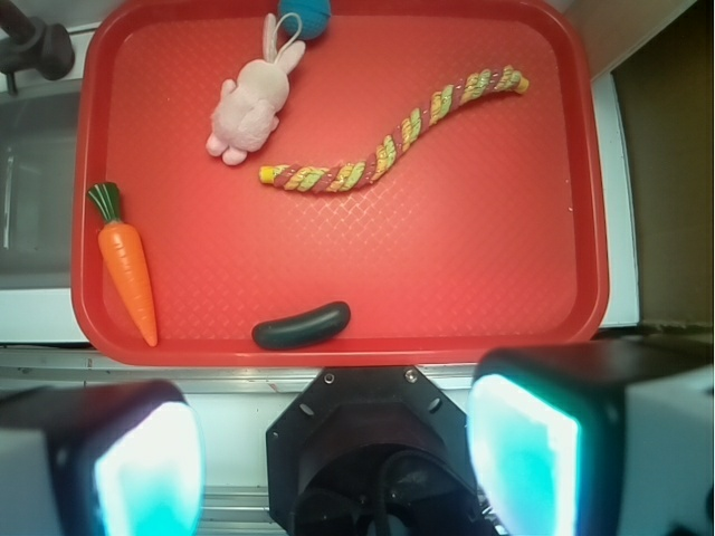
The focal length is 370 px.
Query: I'm wondering how far point (337, 123) is from point (350, 70). (Unit: mm) Return JSON.
Result: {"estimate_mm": 46}
Query: Let me check the distance from point (232, 89) to point (192, 283). (Unit: mm) Return JSON.
Result: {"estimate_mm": 144}
Query: Is point (192, 283) out past 500 mm from the camera? Return JSON.
Result: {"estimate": false}
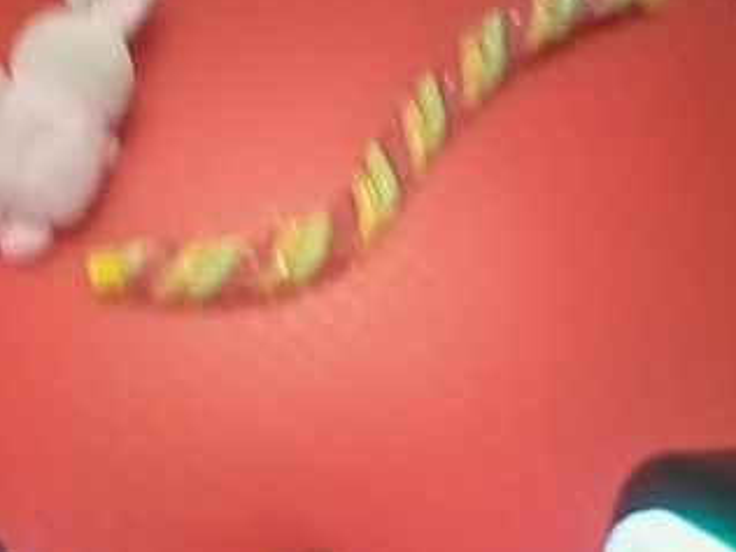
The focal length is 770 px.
Query: I'm wondering how far point (562, 215) is from point (427, 243). (Unit: mm) Return JSON.
Result: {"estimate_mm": 49}
Query: Let me check the distance from point (436, 369) to point (685, 269). (Unit: mm) Return JSON.
Result: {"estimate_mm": 96}
Query: Is point (427, 243) out past 400 mm from the camera? Return JSON.
Result: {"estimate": false}
